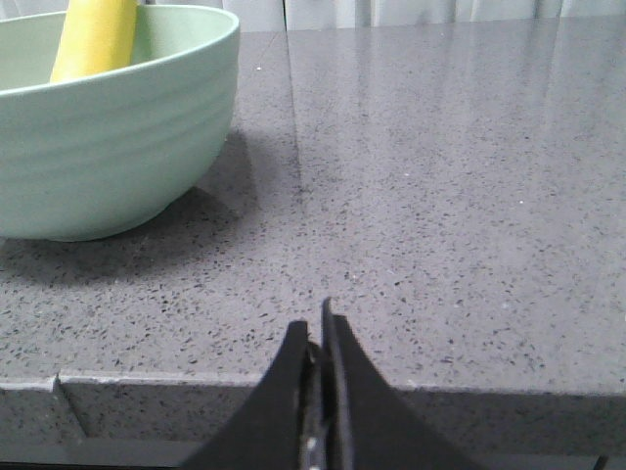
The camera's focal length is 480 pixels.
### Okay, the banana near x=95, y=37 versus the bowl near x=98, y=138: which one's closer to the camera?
It's the bowl.

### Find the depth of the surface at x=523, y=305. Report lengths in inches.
I'd estimate 8 inches.

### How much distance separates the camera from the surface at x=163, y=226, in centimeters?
It's about 28 centimeters away.

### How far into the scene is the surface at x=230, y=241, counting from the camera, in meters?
0.26 meters from the camera.

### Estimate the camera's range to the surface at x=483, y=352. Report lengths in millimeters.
The surface at x=483, y=352 sits about 190 millimeters away.

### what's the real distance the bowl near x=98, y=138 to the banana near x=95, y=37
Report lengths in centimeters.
Estimated: 13 centimeters.

